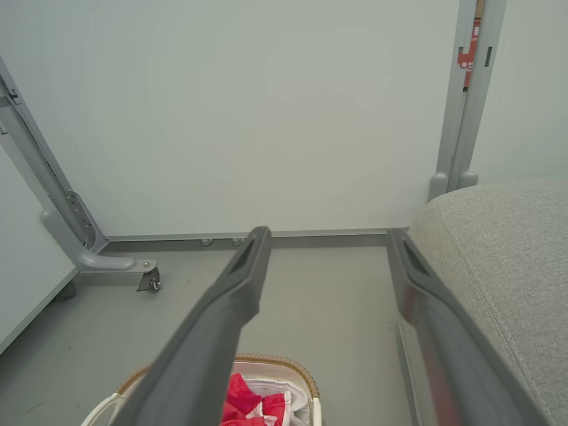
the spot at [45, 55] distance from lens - 0.706 m
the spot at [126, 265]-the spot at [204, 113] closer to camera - the spot at [204, 113]
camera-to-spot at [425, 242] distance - 0.387 m
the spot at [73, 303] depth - 0.874 m
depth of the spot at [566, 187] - 0.338 m
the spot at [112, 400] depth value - 0.424 m
